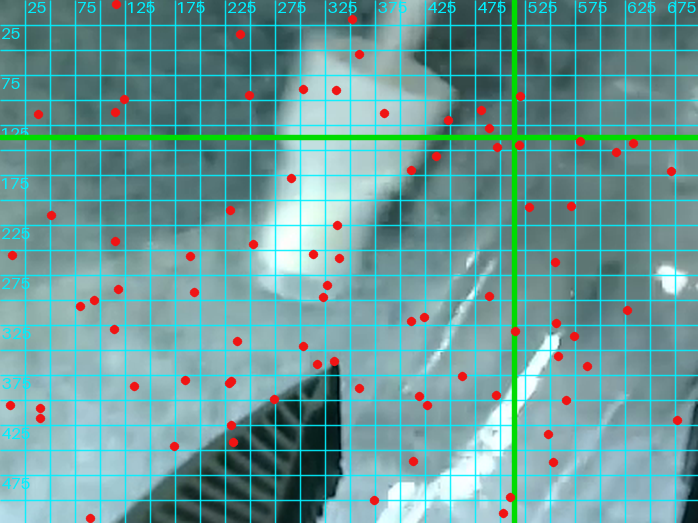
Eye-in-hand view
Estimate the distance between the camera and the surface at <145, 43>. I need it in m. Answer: 0.125 meters
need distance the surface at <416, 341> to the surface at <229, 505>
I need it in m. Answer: 0.057 meters
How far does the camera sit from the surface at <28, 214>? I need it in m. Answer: 0.143 meters
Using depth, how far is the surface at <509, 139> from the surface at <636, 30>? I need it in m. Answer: 0.026 meters
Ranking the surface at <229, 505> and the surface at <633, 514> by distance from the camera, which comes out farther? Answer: the surface at <633, 514>
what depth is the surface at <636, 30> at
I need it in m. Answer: 0.110 meters
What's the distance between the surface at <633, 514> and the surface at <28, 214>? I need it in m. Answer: 0.132 meters
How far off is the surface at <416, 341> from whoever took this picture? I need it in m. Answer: 0.141 meters
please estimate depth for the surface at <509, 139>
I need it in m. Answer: 0.121 meters
